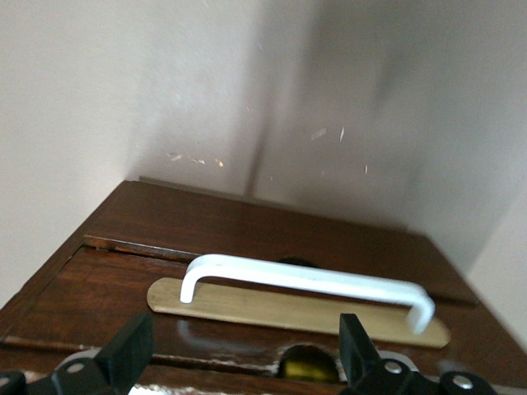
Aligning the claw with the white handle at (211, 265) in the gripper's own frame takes 21 millimeters left and 23 millimeters up.
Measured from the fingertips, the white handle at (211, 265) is 38 millimeters away.
